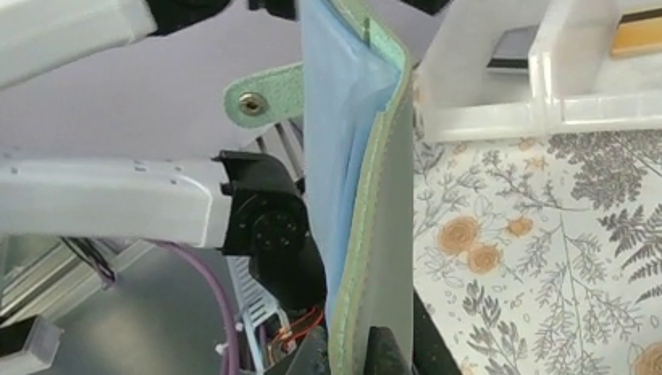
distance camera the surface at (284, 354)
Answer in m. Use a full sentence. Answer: In this image, the depth of the surface at (284, 354) is roughly 0.618 m.
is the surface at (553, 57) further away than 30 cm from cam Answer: Yep
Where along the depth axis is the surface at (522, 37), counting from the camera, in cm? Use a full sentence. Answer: The depth of the surface at (522, 37) is 70.4 cm.
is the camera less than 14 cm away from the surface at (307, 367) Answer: Yep
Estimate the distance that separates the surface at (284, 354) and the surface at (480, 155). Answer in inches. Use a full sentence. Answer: The surface at (480, 155) lies at a distance from the surface at (284, 354) of about 10.0 in.
